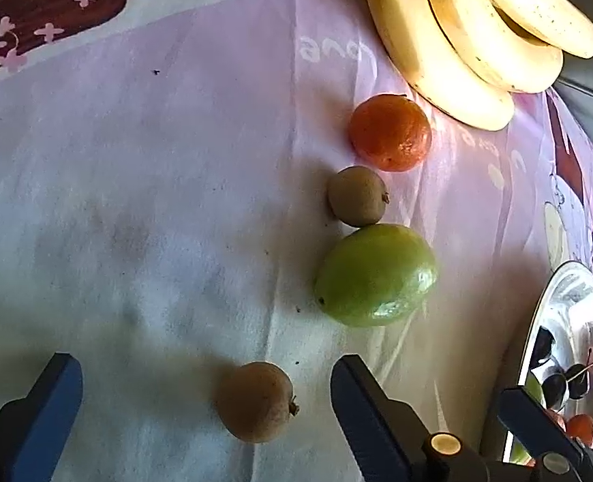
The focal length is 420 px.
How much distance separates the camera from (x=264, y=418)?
0.389 ft

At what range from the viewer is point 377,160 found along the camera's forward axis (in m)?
0.18

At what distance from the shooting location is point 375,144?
0.18m

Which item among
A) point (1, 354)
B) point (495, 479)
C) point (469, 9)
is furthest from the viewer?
point (469, 9)

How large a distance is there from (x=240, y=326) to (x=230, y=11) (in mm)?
135

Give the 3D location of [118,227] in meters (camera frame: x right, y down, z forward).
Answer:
(-0.056, -0.005, 0.123)

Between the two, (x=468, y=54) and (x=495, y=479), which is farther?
(x=468, y=54)

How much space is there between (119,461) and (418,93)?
241 mm

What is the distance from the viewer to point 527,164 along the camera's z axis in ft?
0.99

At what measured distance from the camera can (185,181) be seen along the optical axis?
139 mm

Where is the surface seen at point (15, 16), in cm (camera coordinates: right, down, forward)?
(-10.0, -8.8, 11.4)

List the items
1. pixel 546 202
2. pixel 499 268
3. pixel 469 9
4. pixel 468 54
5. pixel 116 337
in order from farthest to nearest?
pixel 546 202
pixel 499 268
pixel 468 54
pixel 469 9
pixel 116 337

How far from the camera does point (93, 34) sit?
0.427 feet

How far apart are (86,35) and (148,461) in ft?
0.50

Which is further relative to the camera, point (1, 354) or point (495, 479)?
point (1, 354)

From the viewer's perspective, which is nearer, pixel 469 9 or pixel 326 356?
pixel 326 356

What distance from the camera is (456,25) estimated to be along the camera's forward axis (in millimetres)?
198

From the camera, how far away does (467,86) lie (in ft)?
0.77

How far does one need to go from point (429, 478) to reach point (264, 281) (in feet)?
0.30

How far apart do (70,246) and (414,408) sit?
0.525 feet

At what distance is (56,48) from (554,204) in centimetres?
37.2

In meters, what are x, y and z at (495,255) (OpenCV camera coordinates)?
(0.123, 0.008, 0.236)

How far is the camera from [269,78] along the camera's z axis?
16.8cm
